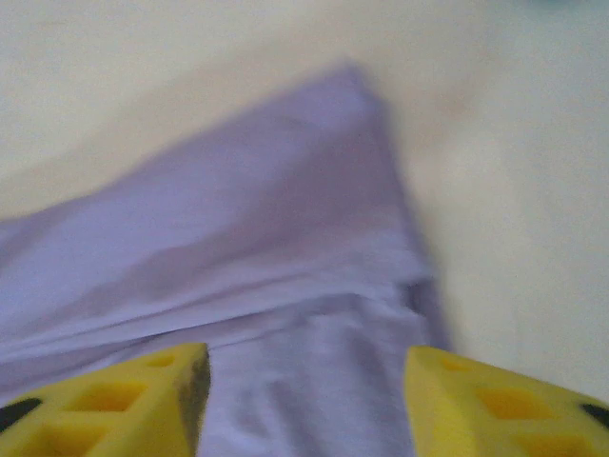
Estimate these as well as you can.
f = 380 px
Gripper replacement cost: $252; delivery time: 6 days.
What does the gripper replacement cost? The gripper replacement costs $252.
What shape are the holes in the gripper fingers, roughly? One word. Rectangular
In the actual world, the purple cloth located at <285, 285> is how far from the spot at pixel <100, 367> (inches)? Leave out the unit. 5.2
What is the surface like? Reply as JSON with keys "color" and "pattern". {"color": "cream", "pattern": "plain"}
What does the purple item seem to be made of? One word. Fabric
